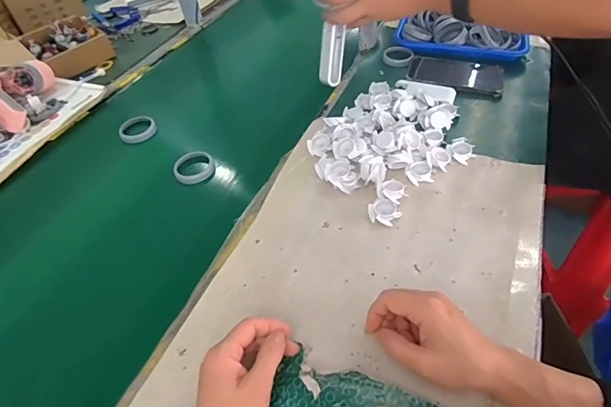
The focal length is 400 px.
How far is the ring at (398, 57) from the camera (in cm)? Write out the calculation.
Endpoints: (382, 56), (414, 56)
Real size ≈ 6.1 cm
Size in pixels = 414 - 382 = 32 px
Depth = focal length * real size / size in pixels = 400 * 6.1 / 32 = 76.2 cm
